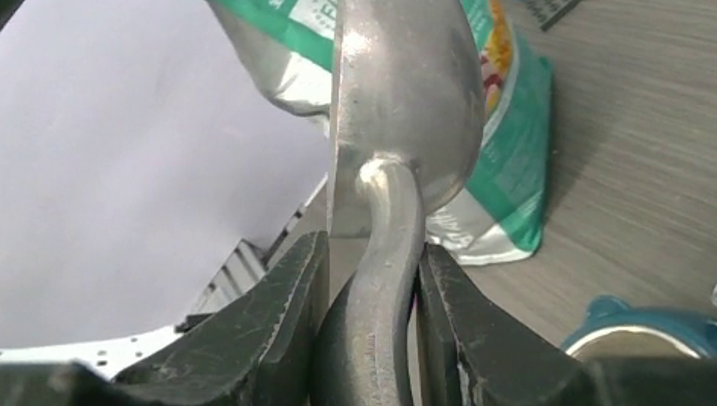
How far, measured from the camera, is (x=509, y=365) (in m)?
0.079

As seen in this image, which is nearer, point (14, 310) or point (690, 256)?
point (690, 256)

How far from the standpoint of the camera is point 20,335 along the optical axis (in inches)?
32.59

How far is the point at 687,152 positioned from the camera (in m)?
0.488

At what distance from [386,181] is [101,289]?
78.6cm

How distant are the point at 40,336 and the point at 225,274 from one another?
238mm

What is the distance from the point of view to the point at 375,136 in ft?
0.521

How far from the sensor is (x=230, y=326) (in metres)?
0.095

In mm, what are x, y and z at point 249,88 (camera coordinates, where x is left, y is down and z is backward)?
(137, -145, -837)

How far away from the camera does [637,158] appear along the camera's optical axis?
51.9cm

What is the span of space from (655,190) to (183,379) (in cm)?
48.7

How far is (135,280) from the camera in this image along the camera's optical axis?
869 millimetres

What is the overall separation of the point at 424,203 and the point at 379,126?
23 millimetres

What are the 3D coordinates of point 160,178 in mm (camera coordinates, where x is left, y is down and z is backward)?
(247, -31, -829)

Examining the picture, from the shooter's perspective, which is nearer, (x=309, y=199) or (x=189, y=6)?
(x=189, y=6)

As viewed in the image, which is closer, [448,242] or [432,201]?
[432,201]

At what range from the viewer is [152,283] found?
0.881 meters

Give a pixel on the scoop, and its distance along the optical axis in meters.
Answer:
(403, 72), 0.160 meters
